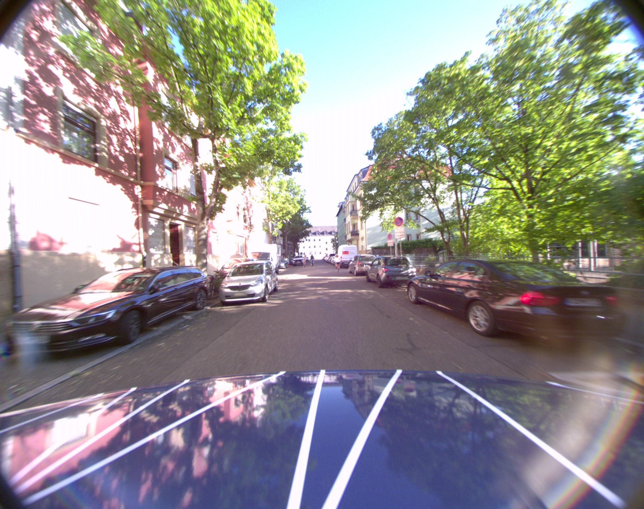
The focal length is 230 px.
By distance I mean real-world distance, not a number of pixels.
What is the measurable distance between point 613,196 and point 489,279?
14.6ft

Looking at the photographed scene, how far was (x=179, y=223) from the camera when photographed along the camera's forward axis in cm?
1285

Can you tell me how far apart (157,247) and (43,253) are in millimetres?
4907

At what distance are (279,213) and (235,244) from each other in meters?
5.55

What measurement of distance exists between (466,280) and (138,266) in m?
12.1

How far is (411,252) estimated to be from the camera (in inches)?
1106

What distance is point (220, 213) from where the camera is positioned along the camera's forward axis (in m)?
10.4

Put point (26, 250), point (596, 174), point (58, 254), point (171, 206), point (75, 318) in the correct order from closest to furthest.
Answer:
point (75, 318) → point (26, 250) → point (58, 254) → point (596, 174) → point (171, 206)

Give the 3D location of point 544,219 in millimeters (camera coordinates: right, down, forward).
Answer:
(7006, -1191, 7153)

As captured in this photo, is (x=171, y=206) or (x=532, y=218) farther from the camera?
(x=171, y=206)

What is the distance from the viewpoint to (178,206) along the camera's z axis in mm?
12033

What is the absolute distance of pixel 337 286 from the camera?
11746 millimetres

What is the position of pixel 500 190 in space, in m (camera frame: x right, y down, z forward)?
(8.03, -3.02, 10.24)

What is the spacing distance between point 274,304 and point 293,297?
124 cm

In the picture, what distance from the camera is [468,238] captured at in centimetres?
1189

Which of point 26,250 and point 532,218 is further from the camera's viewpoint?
point 532,218

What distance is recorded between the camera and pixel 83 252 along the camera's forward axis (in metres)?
7.67

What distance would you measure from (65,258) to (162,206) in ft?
14.8

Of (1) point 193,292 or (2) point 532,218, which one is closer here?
(1) point 193,292

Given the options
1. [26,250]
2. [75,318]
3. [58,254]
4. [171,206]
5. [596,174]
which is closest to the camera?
[75,318]

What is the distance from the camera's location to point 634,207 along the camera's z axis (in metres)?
4.85

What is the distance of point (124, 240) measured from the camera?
9.15 m

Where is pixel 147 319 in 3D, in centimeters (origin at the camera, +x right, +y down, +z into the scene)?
(-395, 140, 509)
